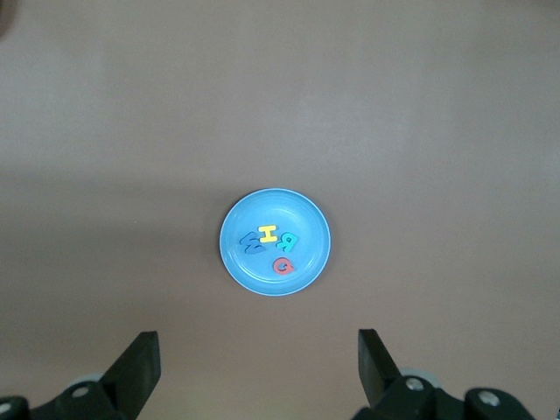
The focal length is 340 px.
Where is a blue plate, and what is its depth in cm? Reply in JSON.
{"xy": [275, 235], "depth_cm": 61.5}
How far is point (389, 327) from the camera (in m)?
0.658
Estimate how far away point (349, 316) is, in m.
0.652
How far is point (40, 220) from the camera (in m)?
0.610
